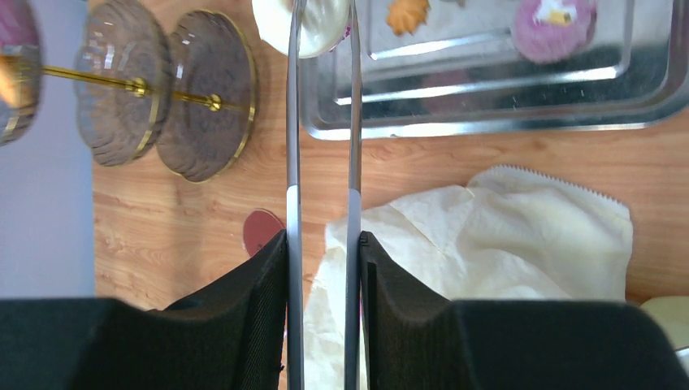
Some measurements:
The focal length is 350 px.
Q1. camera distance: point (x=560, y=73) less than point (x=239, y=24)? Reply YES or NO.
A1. YES

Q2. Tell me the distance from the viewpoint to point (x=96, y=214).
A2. 75 cm

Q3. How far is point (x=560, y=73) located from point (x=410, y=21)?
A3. 14 cm

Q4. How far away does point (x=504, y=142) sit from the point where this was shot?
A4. 31 cm

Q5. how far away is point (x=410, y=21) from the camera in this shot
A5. 34 cm

